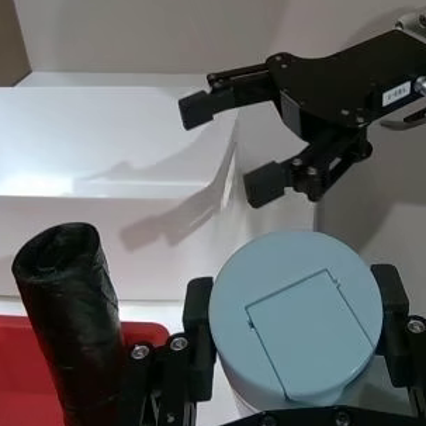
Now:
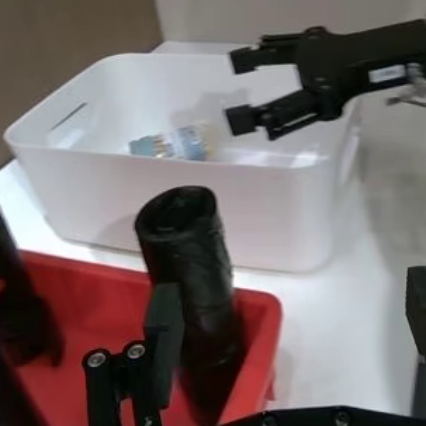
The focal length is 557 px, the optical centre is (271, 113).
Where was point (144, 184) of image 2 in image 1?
[16, 224]
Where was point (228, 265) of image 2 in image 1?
[114, 299]
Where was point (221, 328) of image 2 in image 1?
[107, 364]
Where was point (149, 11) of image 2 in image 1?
[15, 42]
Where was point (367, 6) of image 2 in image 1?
[239, 34]
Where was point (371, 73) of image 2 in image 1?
moved
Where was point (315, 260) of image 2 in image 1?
hidden
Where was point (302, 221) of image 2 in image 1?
[186, 248]
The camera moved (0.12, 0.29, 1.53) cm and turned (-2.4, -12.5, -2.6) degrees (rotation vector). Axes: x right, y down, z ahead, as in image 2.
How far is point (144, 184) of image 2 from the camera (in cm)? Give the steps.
In image 1: (16, 224)
Lens distortion: small
Corrected for the turn = (16, 224) rotated by (2.4, 12.5, 2.6) degrees = (149, 185)
Parallax in x = 149 - 144 = 5 px, too small to triangulate
Depth by eye ≈ 44.3 cm
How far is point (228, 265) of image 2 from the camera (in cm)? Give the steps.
In image 1: (114, 299)
Lens distortion: small
Corrected for the turn = (114, 299) rotated by (2.4, 12.5, 2.6) degrees = (233, 263)
Parallax in x = 233 - 228 = 5 px, too small to triangulate
Depth by eye ≈ 30.7 cm
